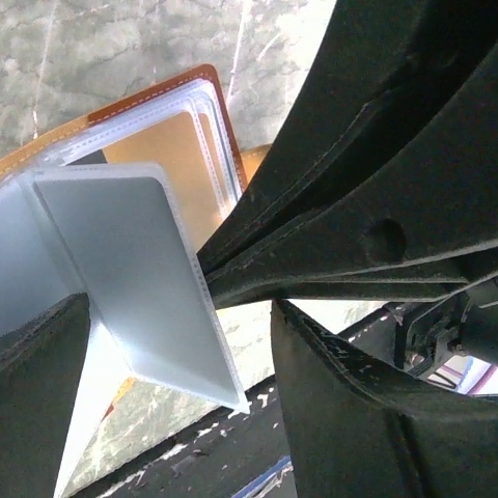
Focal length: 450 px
Q1. Check whether the pale grey card at (132, 259) sits less than 0.01m away from the jaw tips. Return a boolean.
A1. false

